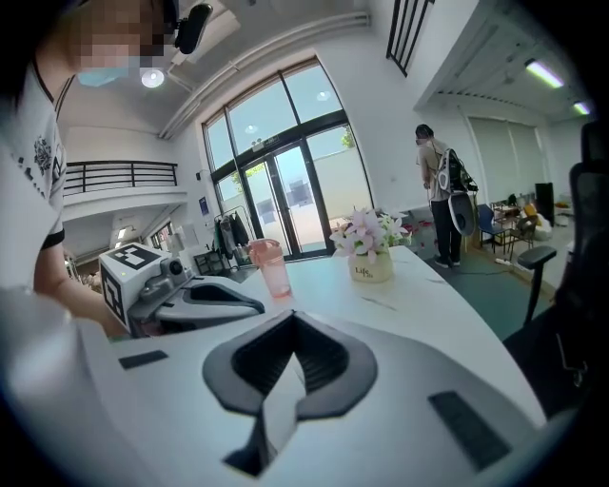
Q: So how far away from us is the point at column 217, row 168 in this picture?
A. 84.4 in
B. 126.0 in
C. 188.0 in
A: B. 126.0 in
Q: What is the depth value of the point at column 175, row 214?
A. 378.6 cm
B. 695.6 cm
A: A. 378.6 cm
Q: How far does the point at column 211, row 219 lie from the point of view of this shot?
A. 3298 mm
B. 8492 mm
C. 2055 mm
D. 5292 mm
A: A. 3298 mm
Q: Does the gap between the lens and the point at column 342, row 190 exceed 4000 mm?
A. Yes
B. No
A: B. No
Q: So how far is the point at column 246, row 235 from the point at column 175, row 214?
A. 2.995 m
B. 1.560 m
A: A. 2.995 m
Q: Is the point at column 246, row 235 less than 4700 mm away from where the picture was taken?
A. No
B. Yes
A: B. Yes
